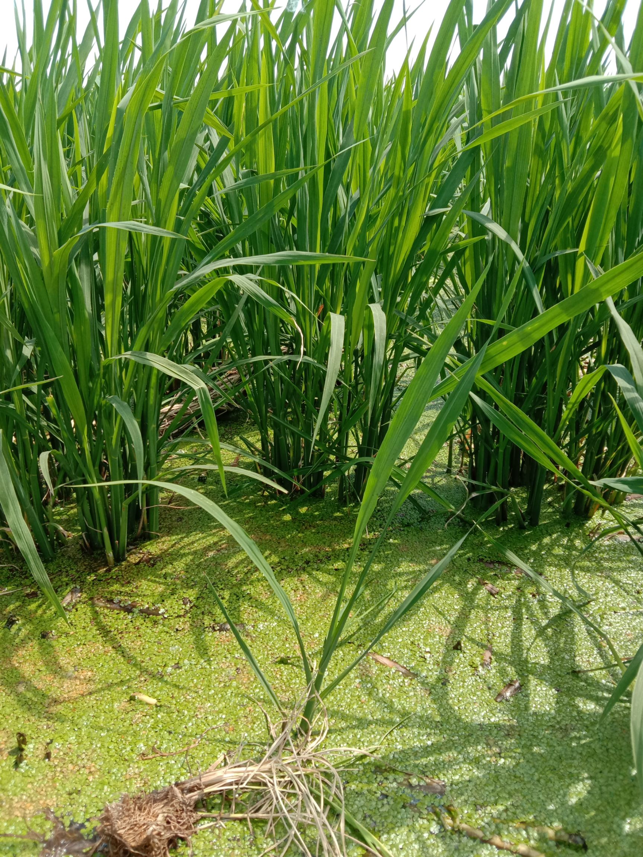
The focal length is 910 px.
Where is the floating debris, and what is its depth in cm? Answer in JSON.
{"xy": [126, 607], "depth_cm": 101.9}
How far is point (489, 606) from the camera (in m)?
1.030
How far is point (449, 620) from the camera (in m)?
1.007
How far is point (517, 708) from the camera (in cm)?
88.6
